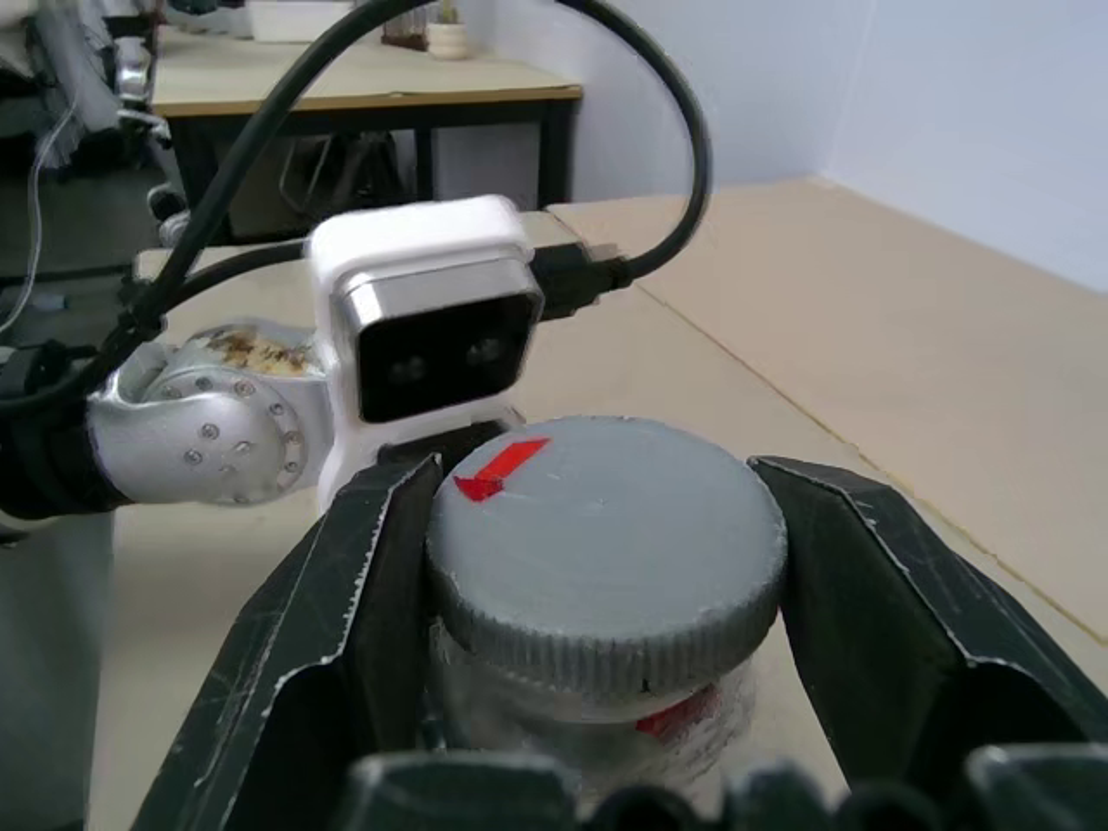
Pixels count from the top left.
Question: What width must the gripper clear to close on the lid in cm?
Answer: Probably around 4 centimetres.

